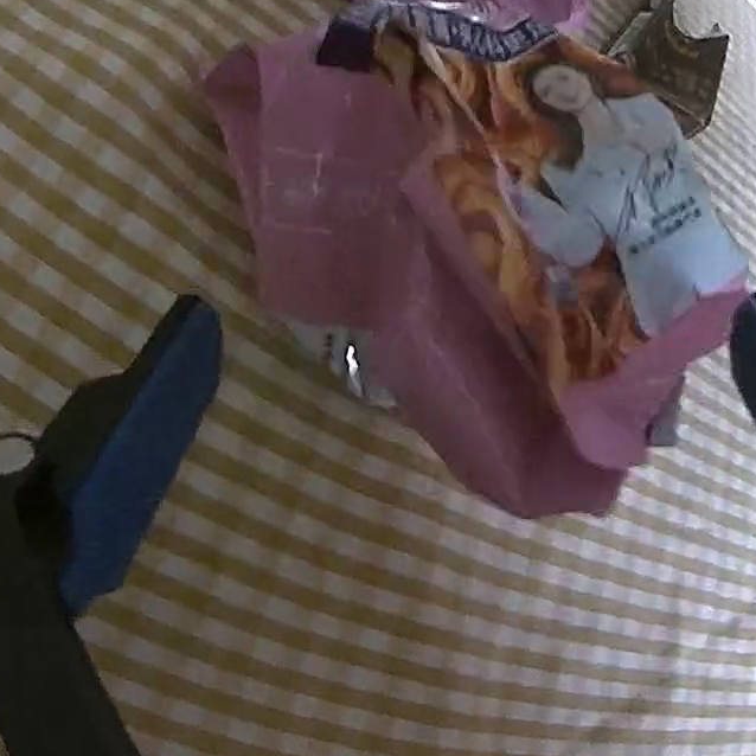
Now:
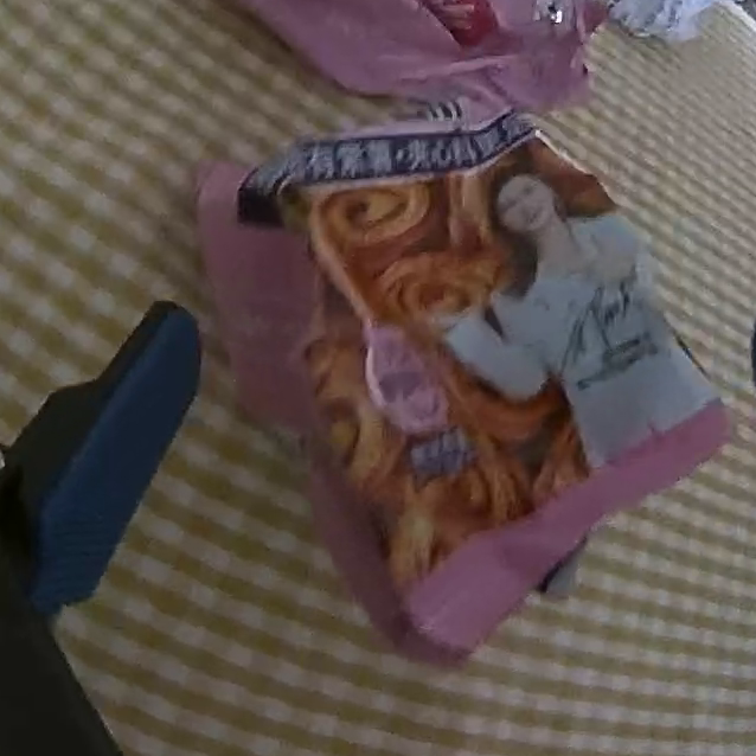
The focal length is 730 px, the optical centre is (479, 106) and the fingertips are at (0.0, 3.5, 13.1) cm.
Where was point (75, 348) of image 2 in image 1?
[61, 252]
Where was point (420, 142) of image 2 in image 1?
[465, 25]
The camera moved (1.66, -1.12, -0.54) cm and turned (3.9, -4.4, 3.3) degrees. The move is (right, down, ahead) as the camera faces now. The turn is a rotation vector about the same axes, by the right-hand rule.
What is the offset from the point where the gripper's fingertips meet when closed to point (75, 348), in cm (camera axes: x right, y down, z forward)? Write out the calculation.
Match in image 1: (61, 252)
Lens distortion: too large to triangulate
Estimated depth ≈ 14.0 cm
Right of the camera ≈ -9.1 cm
Down from the camera ≈ 5.5 cm
From the fingertips = (right, down, depth) - fingertips = (-9.1, 5.5, 14.0) - (0.0, 3.5, 13.1) = (-9.1, 2.0, 0.9) cm
Between the fingers? no
